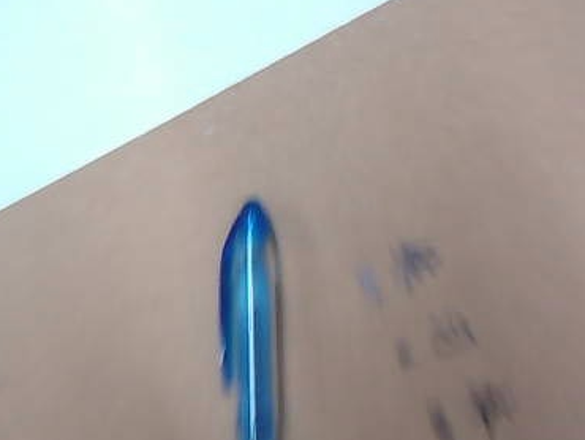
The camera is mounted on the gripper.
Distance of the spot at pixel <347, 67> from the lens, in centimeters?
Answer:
21.7
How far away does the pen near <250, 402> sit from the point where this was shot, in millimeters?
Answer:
195
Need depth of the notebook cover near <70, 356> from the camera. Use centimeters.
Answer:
21.5
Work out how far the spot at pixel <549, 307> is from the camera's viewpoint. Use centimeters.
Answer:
19.7
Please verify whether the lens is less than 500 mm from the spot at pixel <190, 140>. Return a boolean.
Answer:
true
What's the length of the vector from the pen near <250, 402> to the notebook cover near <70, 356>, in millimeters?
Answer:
61
